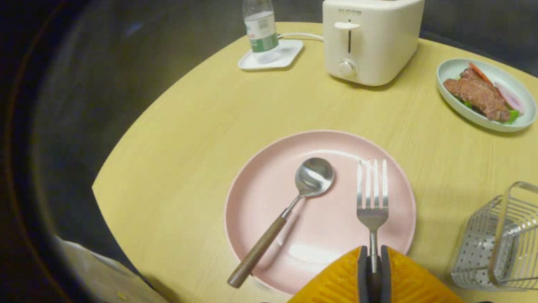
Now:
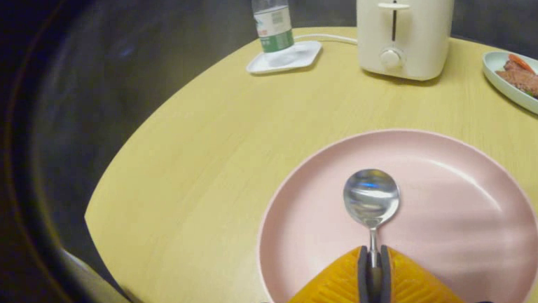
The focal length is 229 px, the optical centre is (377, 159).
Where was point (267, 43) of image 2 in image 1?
[254, 44]
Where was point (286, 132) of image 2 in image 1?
[258, 126]
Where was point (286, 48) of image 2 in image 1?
[271, 49]
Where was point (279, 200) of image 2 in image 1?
[243, 178]
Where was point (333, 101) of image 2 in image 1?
[297, 101]
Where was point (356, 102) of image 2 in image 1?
[315, 104]
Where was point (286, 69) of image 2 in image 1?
[269, 68]
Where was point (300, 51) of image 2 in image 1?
[284, 49]
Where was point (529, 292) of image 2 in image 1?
hidden
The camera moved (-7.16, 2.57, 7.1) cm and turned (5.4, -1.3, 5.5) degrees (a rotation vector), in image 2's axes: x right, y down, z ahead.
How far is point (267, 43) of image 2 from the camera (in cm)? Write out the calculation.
Match in image 1: (254, 44)
Lens distortion: too large to triangulate
Depth: about 31.5 cm
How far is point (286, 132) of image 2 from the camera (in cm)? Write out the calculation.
Match in image 1: (258, 126)
Lens distortion: too large to triangulate
Depth: about 25.0 cm
